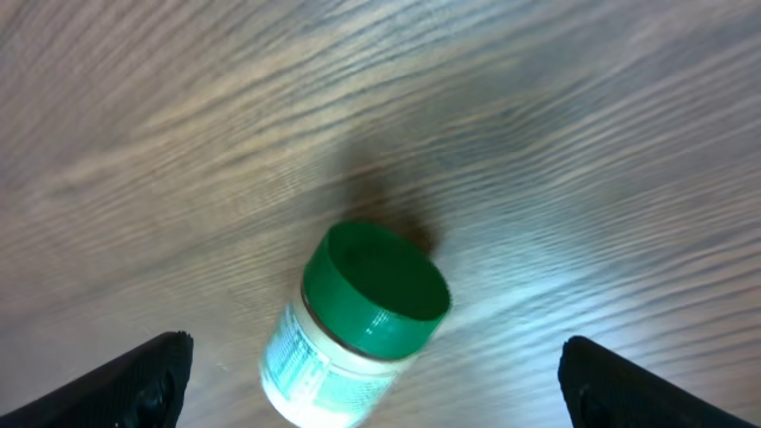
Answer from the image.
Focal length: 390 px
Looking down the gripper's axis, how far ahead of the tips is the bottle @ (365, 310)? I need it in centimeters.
About 4 centimeters.

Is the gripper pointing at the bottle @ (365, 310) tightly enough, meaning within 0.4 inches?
No.

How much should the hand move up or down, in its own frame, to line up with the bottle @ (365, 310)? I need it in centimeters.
2 centimeters down.

